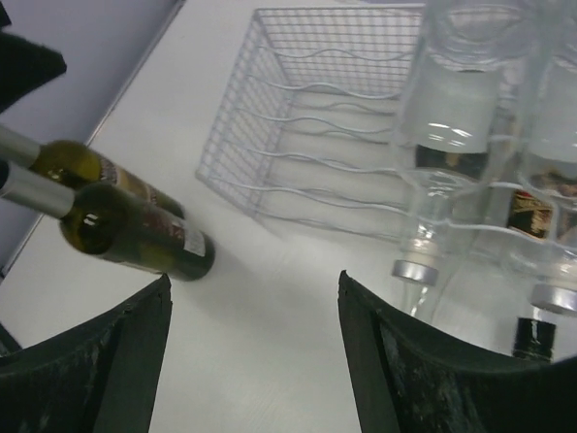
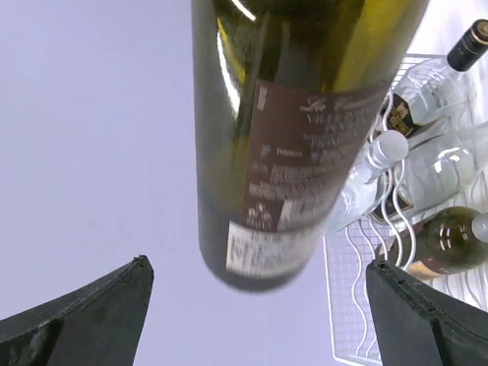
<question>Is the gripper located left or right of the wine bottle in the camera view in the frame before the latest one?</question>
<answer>right</answer>
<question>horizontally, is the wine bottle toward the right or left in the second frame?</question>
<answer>right</answer>
